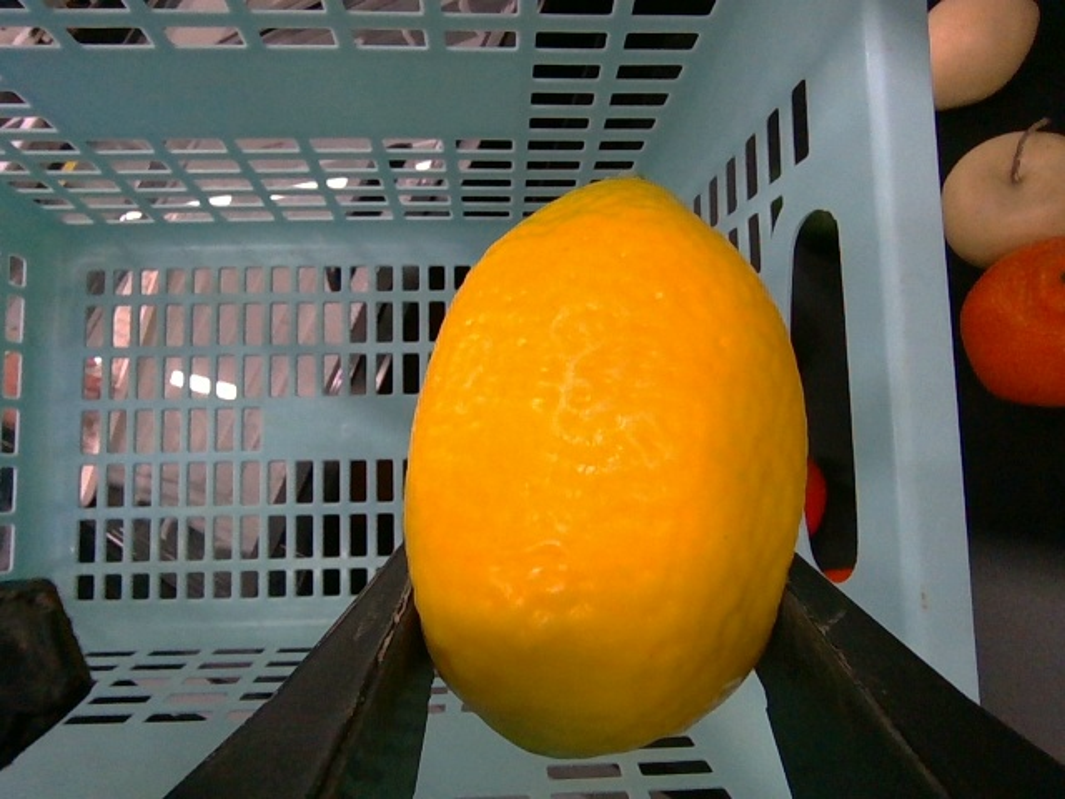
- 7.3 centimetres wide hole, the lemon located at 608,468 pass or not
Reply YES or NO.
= YES
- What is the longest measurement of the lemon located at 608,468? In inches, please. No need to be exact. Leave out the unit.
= 3
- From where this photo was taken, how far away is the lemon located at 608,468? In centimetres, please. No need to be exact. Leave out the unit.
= 7
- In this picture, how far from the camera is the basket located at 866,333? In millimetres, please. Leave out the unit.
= 176
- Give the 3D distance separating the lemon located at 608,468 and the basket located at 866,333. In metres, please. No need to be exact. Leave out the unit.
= 0.14
